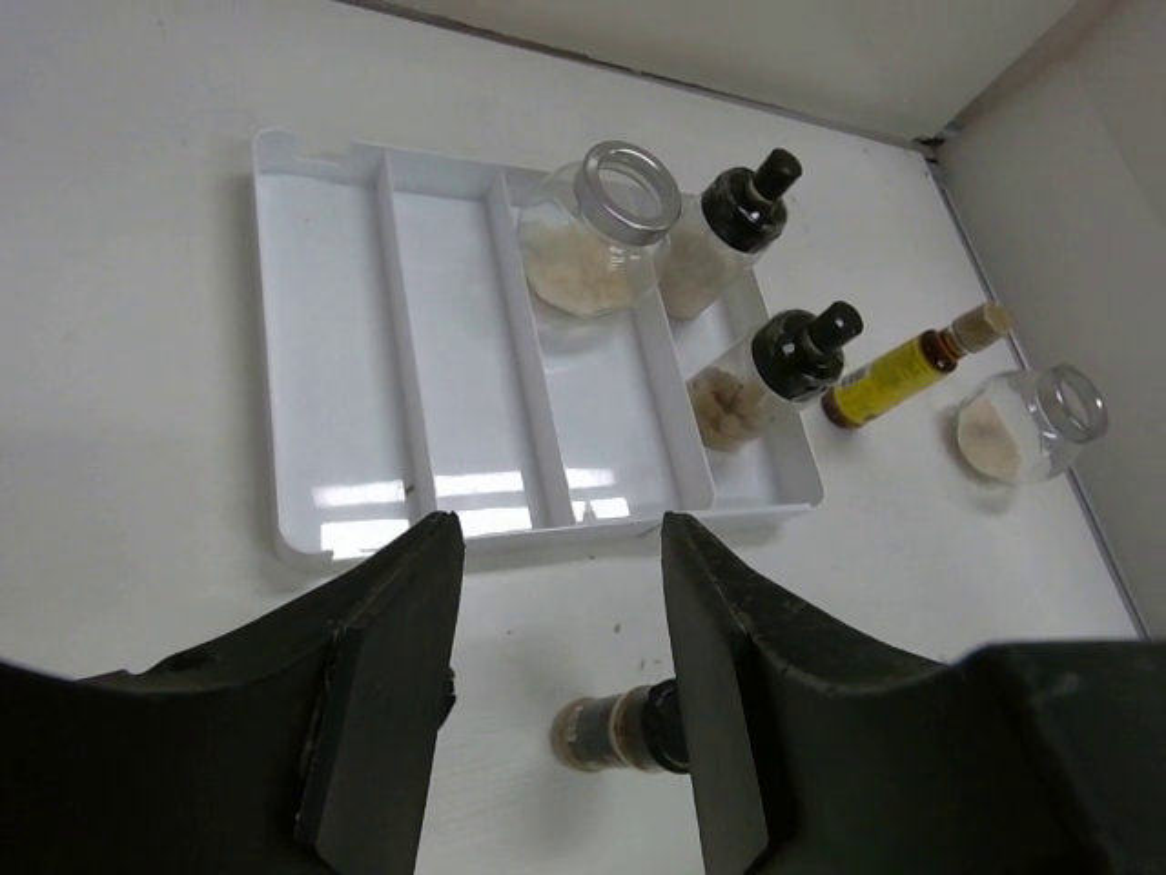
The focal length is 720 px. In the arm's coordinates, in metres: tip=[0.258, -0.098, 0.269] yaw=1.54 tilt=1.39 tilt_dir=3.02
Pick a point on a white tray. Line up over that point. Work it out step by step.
White tray: at (427, 391)
Where the gripper would land: (352, 694)
Offset right in the picture: about 0.017 m
Offset up in the picture: about 0.180 m
Picture right, in the arm's axes = (cos(yaw), sin(yaw)) = (cos(1.54), sin(1.54)) = (0.031, 1.000)
Picture up, in the arm's axes = (-sin(yaw), cos(yaw)) = (-1.000, 0.031)
Move = offset right * picture right + offset up * picture up = 0.017 * (0.031, 1.000) + 0.180 * (-1.000, 0.031) = (-0.179, 0.023) m
Goal = tip + move = (0.258, -0.098) + (-0.179, 0.023) = (0.079, -0.075) m
Length of the move = sqrt((-0.179)^2 + 0.023^2) = 0.180 m
Lined up already (within 0.02 m)? 0.180 >= 0.02, so no
